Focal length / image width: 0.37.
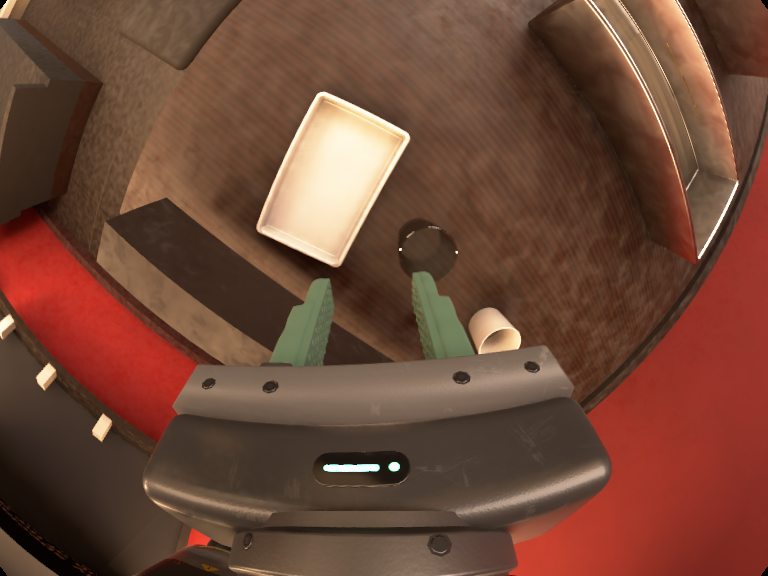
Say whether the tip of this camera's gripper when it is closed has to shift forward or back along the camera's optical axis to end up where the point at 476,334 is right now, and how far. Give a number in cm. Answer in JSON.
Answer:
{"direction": "forward", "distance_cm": 31.1}

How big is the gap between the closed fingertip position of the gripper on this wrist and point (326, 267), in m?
0.301

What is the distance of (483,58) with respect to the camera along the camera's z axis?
1.028ft

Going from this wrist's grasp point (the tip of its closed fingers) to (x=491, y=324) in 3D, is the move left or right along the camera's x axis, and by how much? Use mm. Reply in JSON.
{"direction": "right", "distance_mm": 188}

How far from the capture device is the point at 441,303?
0.126m

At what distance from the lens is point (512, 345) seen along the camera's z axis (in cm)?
47.6

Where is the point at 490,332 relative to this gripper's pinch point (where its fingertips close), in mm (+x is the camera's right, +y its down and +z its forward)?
(181, 71, 278)

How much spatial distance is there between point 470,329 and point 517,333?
0.294 feet

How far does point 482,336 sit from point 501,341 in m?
0.081

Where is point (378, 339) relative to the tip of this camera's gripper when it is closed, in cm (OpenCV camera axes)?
(-0.3, 9.3, 35.7)

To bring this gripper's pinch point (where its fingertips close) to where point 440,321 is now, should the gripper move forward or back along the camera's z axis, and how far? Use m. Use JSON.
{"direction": "back", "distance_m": 0.050}

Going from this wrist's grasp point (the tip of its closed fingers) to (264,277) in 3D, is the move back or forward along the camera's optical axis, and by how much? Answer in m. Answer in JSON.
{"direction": "forward", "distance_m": 0.213}

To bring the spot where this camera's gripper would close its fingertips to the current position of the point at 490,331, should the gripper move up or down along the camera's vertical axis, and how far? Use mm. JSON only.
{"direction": "down", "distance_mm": 70}

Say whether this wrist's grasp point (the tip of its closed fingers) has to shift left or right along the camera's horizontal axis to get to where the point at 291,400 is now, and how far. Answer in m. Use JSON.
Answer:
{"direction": "left", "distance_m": 0.016}

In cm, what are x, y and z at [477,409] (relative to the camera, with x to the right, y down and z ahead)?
(2.2, 2.8, 6.0)

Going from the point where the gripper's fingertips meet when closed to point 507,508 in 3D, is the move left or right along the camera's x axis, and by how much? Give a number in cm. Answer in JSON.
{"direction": "right", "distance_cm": 2.9}

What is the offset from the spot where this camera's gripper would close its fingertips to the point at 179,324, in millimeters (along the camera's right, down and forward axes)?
(-224, 40, 100)

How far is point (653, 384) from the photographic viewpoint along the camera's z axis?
0.976 m

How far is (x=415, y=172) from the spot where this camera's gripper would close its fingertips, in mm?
291

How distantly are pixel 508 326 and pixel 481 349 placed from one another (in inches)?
3.17
